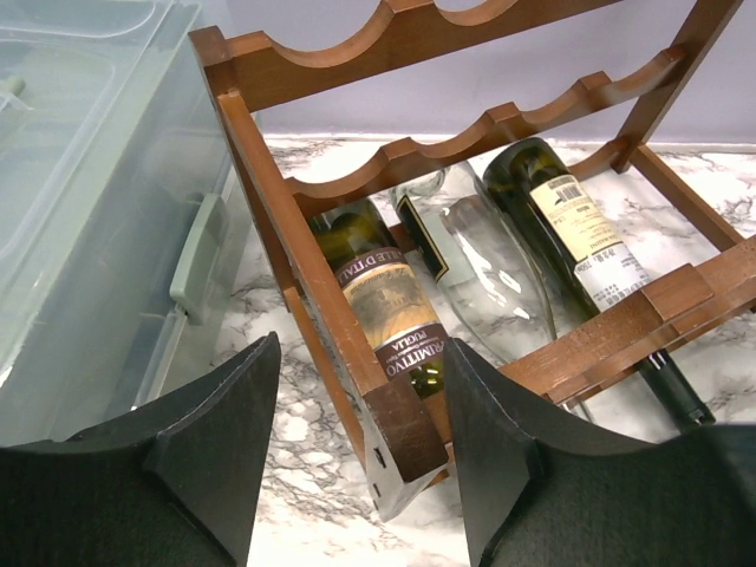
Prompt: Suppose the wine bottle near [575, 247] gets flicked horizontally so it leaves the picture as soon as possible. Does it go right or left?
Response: right

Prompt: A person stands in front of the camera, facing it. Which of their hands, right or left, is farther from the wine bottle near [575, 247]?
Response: right

